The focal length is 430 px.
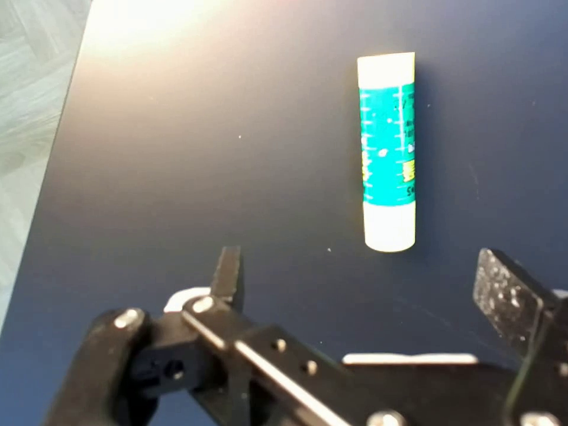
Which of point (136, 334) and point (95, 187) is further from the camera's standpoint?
point (95, 187)

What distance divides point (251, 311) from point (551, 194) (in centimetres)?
22.2

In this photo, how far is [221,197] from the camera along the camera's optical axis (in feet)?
1.002

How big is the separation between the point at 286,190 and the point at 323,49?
0.306 ft

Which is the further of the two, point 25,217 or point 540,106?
point 25,217

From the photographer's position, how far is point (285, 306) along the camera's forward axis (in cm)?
32.7

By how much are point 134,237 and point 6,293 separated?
1249mm

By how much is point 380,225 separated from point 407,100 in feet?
0.245

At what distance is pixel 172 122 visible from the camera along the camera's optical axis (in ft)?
0.961

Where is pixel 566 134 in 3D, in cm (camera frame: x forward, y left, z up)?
(27.0, -17.4, 4.9)

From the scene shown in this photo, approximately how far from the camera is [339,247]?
0.308m

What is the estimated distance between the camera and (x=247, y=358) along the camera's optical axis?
3.47 inches

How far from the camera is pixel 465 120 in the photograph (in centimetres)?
27.3

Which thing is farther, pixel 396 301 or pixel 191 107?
pixel 396 301

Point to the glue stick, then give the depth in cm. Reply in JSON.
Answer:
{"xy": [389, 148], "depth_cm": 24.3}

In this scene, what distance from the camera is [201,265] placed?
324 millimetres

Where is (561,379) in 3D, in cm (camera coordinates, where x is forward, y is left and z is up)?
(8.2, -5.2, -3.1)

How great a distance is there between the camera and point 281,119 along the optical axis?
11.21 inches
